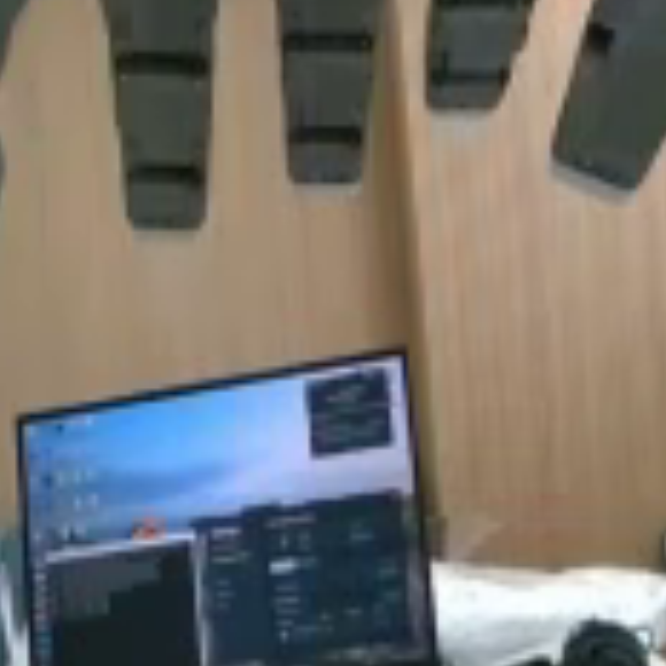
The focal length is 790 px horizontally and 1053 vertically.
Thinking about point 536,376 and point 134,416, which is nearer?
point 134,416

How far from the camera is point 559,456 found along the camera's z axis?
264.5cm

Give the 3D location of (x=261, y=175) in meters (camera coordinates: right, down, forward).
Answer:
(-0.256, -0.416, 2.788)

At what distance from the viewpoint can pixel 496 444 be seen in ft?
8.56

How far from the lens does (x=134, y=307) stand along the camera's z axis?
8.971 feet

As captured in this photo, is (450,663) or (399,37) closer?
(450,663)

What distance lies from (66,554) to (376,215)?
1.93 metres

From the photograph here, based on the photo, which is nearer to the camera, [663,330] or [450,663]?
[450,663]

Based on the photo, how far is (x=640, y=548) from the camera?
2.69 metres

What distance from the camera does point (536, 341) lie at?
8.641ft

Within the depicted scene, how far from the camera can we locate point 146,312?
2.74m

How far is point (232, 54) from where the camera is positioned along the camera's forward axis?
2797 mm

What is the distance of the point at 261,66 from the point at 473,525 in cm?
139.4

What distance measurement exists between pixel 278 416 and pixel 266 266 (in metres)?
1.76

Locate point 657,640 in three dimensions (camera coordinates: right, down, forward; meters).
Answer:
(0.455, 0.327, 1.118)

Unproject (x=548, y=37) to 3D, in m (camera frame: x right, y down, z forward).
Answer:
(0.695, -0.721, 2.656)

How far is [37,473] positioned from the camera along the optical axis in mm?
1047

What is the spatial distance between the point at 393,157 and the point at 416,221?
32.3cm

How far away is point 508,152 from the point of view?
261.4 cm

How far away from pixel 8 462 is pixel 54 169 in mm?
791

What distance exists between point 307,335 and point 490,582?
1710mm
